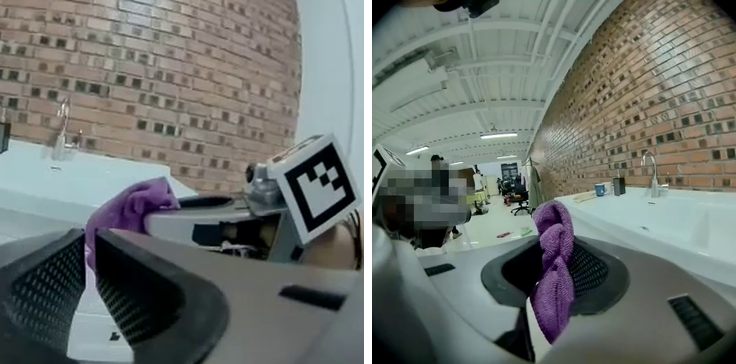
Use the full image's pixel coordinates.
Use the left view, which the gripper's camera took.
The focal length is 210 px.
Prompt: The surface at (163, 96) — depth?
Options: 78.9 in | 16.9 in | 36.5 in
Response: 36.5 in

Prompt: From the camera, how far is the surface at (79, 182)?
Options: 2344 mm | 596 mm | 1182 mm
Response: 596 mm

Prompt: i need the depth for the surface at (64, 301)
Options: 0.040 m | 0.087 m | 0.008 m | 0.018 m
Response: 0.087 m

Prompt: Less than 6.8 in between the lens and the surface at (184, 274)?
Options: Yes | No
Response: Yes

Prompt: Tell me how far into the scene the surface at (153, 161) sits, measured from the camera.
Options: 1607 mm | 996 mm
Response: 996 mm

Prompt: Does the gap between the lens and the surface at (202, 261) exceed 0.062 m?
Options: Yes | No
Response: Yes

